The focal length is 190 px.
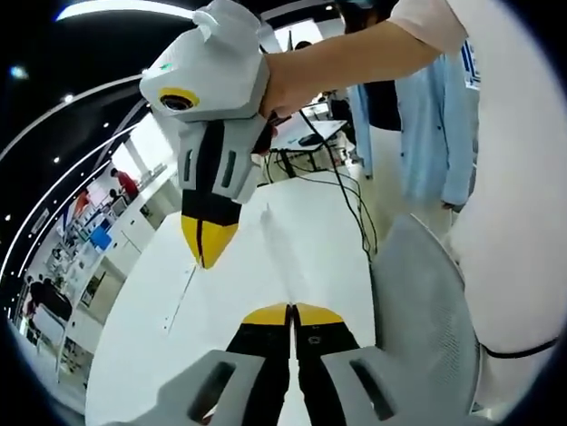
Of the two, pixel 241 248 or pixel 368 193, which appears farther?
pixel 368 193

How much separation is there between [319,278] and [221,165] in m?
0.373

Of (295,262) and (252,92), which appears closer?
(252,92)

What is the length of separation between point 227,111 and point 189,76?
0.040m

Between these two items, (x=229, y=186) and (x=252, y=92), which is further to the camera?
(x=229, y=186)

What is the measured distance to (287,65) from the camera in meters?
0.128

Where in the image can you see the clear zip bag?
[279,254]

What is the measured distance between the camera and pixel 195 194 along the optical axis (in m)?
0.143

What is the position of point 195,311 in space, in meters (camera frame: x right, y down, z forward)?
(-0.265, 0.292, 0.475)

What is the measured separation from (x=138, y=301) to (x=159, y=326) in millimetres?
260

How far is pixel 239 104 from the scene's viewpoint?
10.3cm

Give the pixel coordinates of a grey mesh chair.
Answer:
[428,303]

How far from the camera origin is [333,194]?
2.129 feet

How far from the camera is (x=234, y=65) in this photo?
0.083m

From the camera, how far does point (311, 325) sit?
8.1 centimetres

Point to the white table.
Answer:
[165, 359]

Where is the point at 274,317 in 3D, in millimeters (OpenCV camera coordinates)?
(-5, 54, 89)

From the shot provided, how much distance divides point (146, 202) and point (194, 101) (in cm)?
284.4

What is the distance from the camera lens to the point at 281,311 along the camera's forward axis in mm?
98

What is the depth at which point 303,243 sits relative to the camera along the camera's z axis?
1.746 feet
